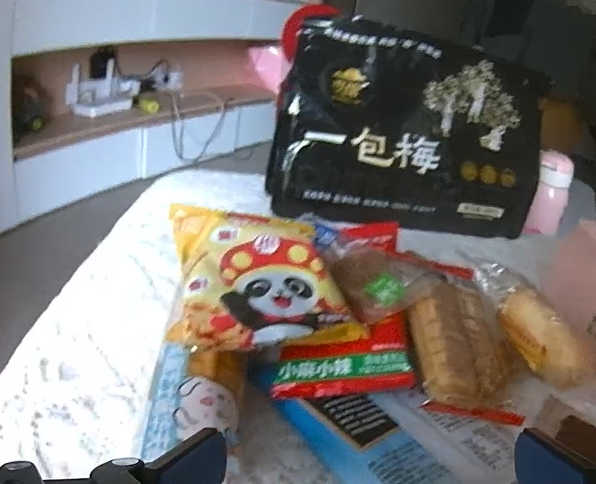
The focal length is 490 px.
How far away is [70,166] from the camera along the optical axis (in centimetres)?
159.2

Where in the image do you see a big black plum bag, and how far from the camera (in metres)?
[400,137], 0.394 metres

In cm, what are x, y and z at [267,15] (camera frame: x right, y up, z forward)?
(-17.8, 109.6, 221.6)

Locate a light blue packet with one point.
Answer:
(413, 473)

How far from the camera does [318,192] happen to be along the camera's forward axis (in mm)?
390

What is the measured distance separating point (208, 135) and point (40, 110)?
0.78 meters

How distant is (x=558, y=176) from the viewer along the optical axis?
69.7 cm

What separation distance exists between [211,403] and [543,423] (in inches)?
6.98

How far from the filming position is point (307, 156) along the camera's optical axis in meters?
0.38

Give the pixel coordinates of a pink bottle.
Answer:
[548, 189]

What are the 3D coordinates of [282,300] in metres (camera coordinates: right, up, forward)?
(-0.007, -0.026, 0.217)

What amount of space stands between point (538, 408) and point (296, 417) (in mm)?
140

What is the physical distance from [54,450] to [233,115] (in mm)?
2151

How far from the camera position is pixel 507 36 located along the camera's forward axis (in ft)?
5.34

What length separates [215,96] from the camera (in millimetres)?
2221

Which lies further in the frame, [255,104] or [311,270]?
[255,104]

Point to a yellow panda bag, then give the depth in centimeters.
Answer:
[251, 288], 21.8 centimeters

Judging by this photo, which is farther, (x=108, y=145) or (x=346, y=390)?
(x=108, y=145)

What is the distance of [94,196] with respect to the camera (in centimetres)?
173.8

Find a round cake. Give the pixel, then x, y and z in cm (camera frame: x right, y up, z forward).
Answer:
(546, 333), at (13.2, -4.7, 23.8)

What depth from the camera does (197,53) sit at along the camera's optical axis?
2251mm

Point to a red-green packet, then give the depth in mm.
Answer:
(344, 367), 219 mm

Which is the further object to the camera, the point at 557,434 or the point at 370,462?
the point at 557,434
